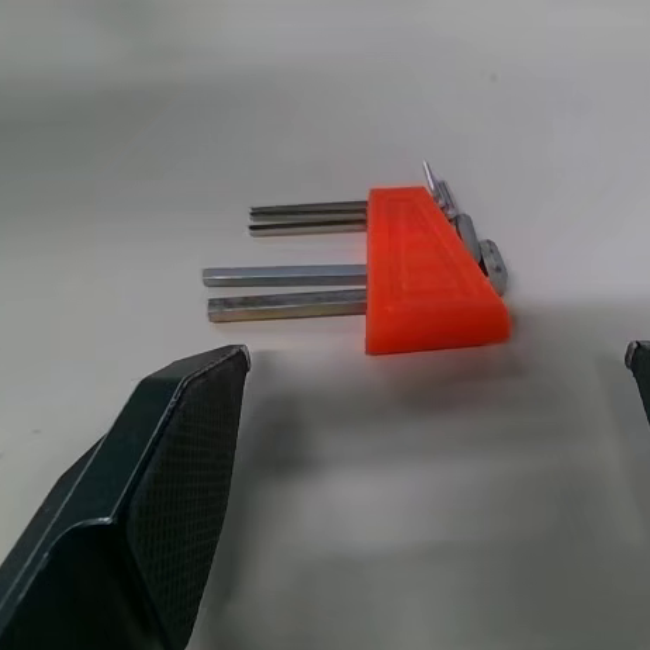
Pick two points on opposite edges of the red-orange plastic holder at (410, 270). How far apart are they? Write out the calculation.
Actual size ≈ 2.3 cm
Edges: (367, 270), (481, 270)
Size in the image = 481 - 367 = 114 px
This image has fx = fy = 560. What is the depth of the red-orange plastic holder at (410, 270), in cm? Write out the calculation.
Depth = focal length * actual size / size in the image = 560 * 2.3 / 114 = 11.3 cm
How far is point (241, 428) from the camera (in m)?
0.101
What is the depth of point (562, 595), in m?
0.086
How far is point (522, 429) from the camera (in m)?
0.103
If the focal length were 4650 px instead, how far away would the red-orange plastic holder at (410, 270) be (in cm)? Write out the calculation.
Depth = focal length * actual size / size in the image = 4650 * 2.3 / 114 = 93.8 cm
